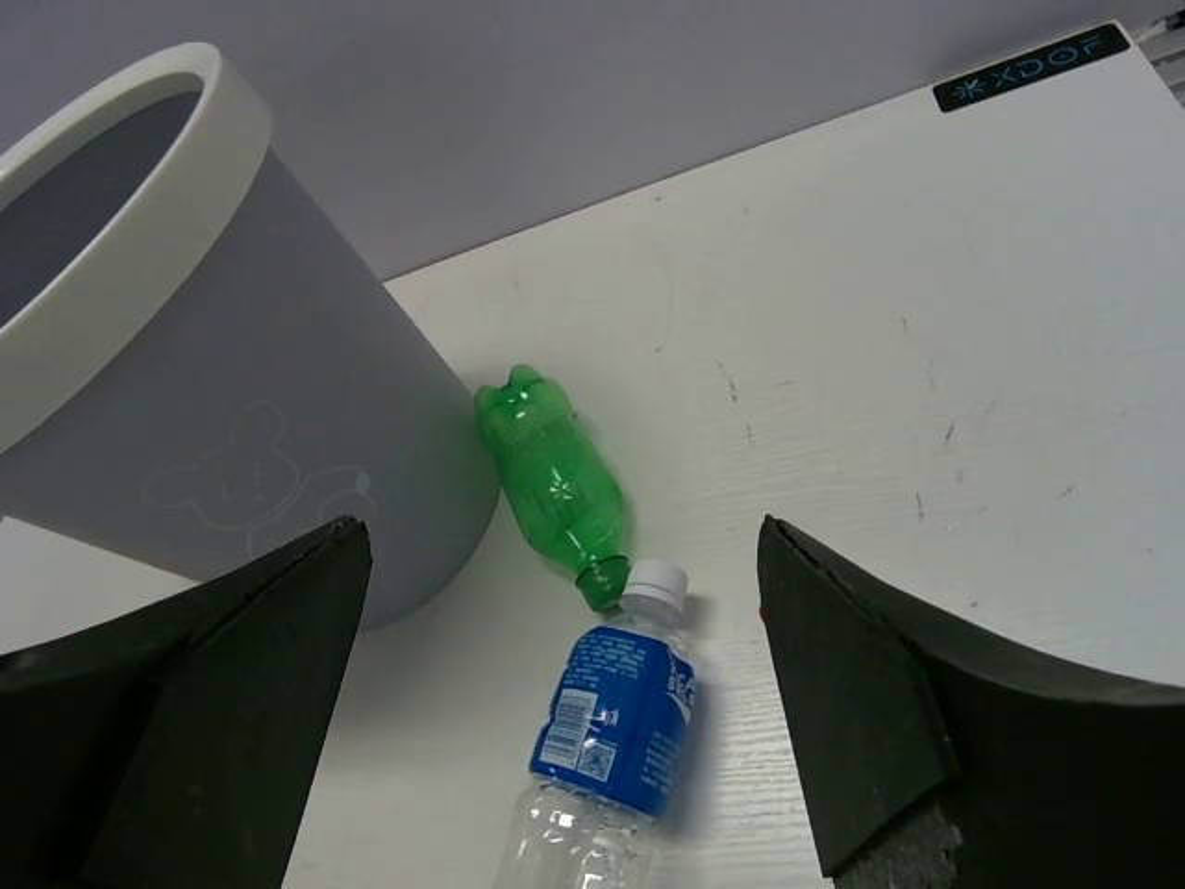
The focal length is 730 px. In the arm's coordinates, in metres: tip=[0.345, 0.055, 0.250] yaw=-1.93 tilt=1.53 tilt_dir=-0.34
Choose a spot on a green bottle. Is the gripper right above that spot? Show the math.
Green bottle: pixel (565, 499)
Spot straight below the gripper: (810, 780)
Gap right in the picture ≈ -0.104 m
Gap up in the picture ≈ 0.152 m
Picture right, in the arm's axes = (cos(yaw), sin(yaw)) = (cos(-1.93), sin(-1.93)) = (-0.352, -0.936)
Picture up, in the arm's axes = (-sin(yaw), cos(yaw)) = (0.936, -0.352)
Move = gap right × picture right + gap up × picture up = -0.104 × (-0.352, -0.936) + 0.152 × (0.936, -0.352) = (0.179, 0.044) m
Target = tip + move = (0.345, 0.055) + (0.179, 0.044) = (0.524, 0.099) m
Distance to move = √(0.179² + 0.044²) = 0.184 m
Lined up (within 0.02 m)? 0.184 ≥ 0.02, so no
